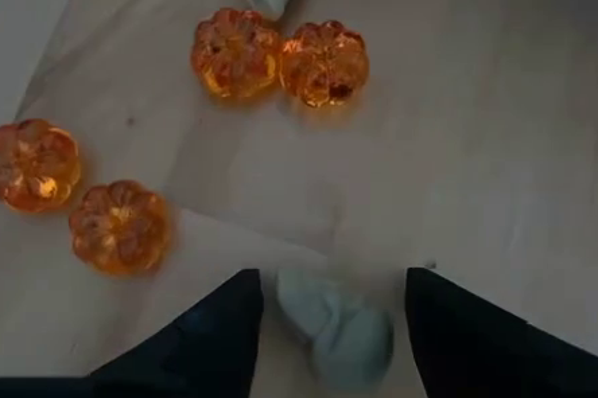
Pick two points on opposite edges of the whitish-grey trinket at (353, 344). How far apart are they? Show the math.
True size: about 2.9 cm
Edge pixels: (314, 273), (376, 385)
Size in the image = sqrt((376 - 314)^2 + (385 - 273)^2) = 128 px
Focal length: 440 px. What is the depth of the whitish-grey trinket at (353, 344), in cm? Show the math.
Depth = focal length * true size / size in the image = 440 * 2.9 / 128 = 10.0 cm
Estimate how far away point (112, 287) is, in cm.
10.7
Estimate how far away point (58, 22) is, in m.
0.118
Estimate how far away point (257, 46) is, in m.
0.106
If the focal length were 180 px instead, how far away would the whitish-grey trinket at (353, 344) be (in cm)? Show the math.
Depth = focal length * true size / size in the image = 180 * 2.9 / 128 = 4.1 cm
